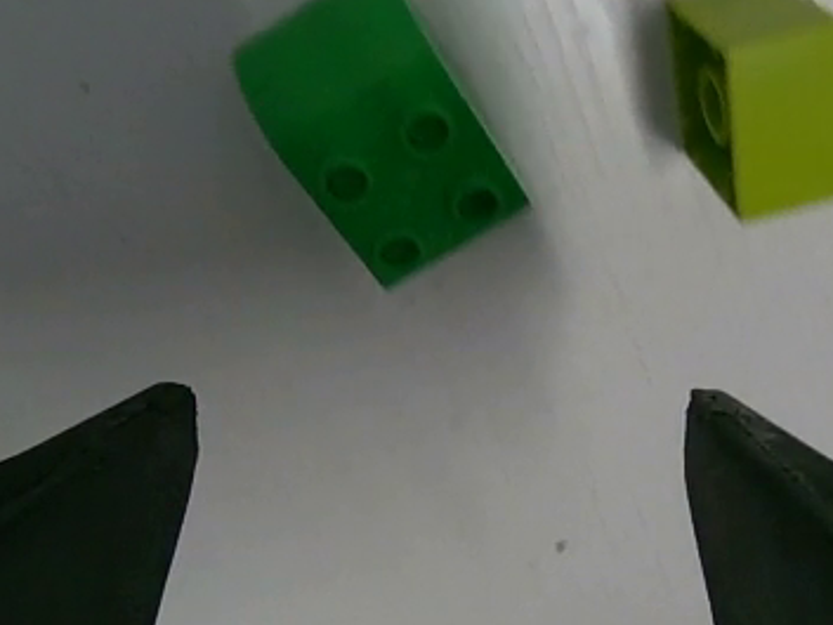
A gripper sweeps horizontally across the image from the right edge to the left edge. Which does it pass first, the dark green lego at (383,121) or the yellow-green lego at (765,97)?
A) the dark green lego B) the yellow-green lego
B

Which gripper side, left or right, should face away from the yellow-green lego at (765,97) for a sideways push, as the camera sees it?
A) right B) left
B

